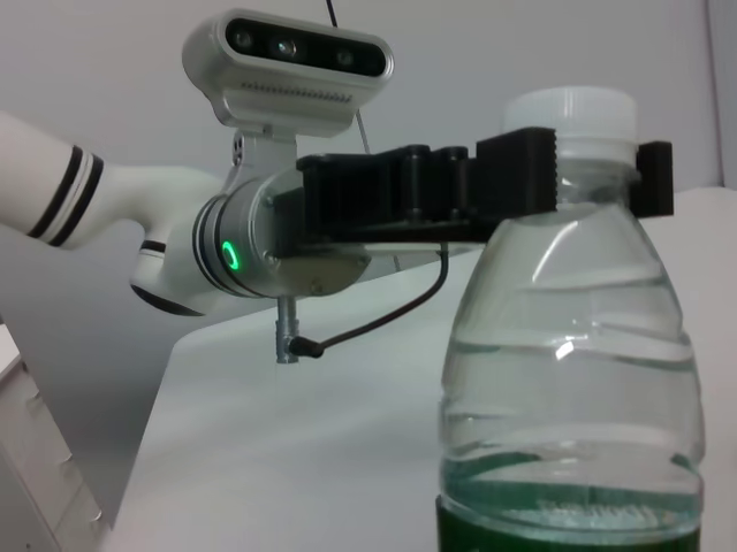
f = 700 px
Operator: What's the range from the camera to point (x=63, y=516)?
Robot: It's roughly 1512 millimetres from the lens.
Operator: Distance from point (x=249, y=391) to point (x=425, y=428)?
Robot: I'd say 177 millimetres.
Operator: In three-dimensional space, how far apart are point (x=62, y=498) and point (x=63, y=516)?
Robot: Just about 39 millimetres.
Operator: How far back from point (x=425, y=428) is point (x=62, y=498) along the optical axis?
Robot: Point (x=62, y=498) sits 1054 millimetres further back.
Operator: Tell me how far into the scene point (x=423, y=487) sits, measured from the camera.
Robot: That's 416 millimetres.
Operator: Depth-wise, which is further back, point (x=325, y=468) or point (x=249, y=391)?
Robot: Point (x=249, y=391).
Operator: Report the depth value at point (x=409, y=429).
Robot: Its depth is about 473 millimetres.
